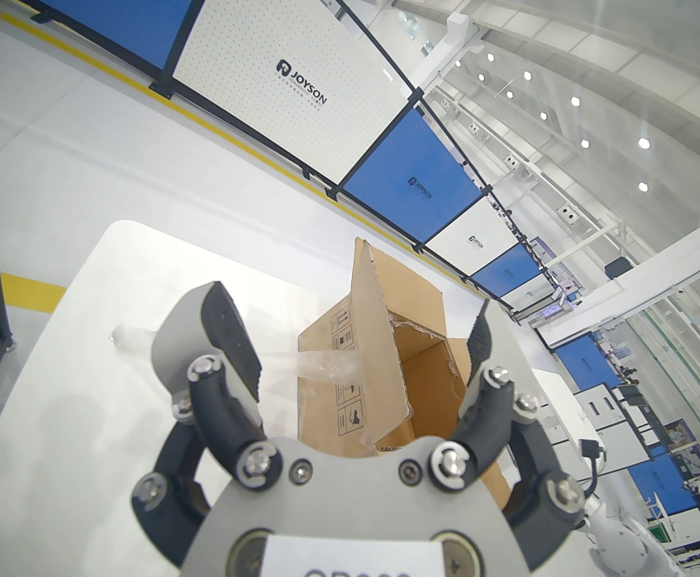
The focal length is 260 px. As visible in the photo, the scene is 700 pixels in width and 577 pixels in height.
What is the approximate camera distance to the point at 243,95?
1785mm

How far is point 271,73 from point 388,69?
0.84m

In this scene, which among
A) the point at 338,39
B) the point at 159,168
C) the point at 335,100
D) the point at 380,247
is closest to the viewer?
the point at 159,168

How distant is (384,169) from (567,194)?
544.4cm

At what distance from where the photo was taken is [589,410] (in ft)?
7.67

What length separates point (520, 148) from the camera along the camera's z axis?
5874 mm

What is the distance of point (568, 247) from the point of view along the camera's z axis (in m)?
5.46

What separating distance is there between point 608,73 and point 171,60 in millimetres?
5954

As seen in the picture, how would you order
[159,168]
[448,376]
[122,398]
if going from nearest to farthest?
[122,398] → [448,376] → [159,168]

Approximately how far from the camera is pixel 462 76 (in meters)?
5.82

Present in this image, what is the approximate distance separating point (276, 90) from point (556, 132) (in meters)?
6.44

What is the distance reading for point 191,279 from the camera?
17.05 inches

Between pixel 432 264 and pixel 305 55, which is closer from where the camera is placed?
pixel 305 55

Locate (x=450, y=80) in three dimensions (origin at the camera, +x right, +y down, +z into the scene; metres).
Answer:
(2.179, -4.880, 5.903)

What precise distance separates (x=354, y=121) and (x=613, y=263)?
5.61 meters

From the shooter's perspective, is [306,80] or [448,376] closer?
[448,376]

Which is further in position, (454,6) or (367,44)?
(454,6)

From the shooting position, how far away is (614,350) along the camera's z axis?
504.7 centimetres

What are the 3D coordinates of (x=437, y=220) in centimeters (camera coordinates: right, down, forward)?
(95.1, -80.9, 310.8)

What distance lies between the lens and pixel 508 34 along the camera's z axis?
4.54m

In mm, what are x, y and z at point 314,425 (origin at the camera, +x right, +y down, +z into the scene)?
(-64, 208, 390)

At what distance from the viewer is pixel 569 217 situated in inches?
215.86

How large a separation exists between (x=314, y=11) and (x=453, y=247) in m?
2.81
